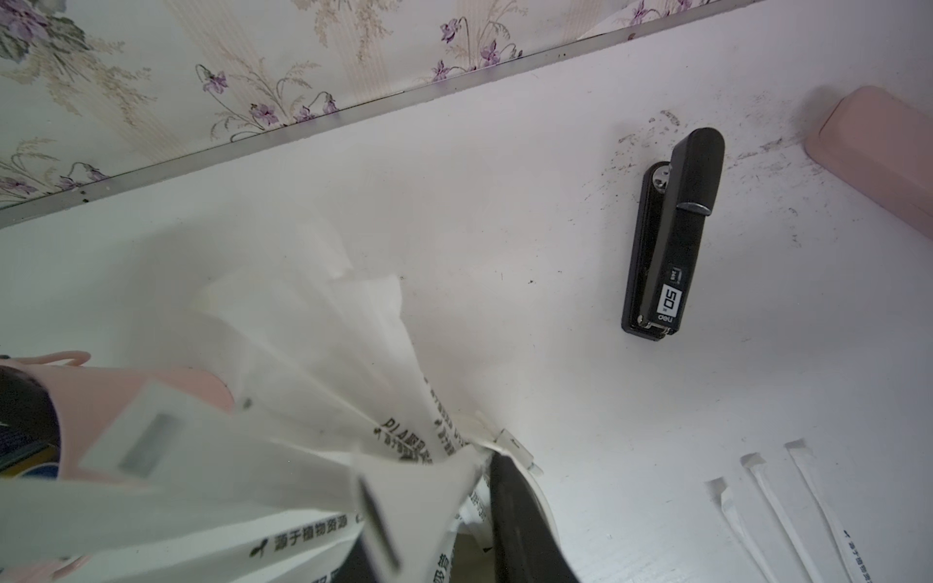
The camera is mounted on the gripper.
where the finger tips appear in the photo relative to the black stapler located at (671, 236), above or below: below
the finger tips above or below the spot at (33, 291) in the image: below
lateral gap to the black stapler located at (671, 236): 6.0 inches to the right
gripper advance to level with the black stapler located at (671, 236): 6.5 inches
